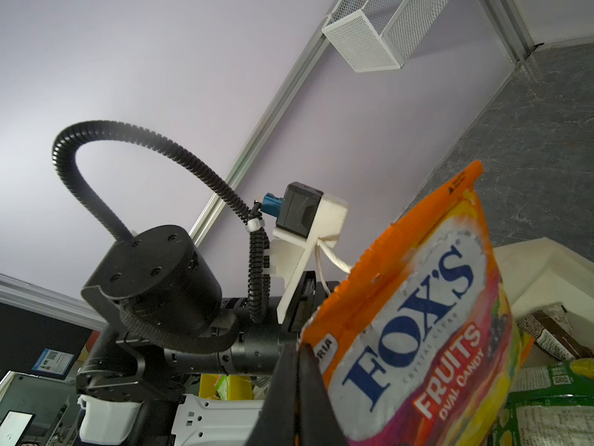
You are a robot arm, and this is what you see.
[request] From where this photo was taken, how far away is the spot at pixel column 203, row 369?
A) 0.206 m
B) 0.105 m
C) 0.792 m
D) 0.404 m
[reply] A
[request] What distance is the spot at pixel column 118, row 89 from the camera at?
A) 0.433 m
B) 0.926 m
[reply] A
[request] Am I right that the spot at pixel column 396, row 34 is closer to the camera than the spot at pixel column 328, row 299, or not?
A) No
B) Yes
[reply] A
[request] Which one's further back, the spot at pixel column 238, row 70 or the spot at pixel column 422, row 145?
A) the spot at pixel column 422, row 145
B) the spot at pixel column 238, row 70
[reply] A
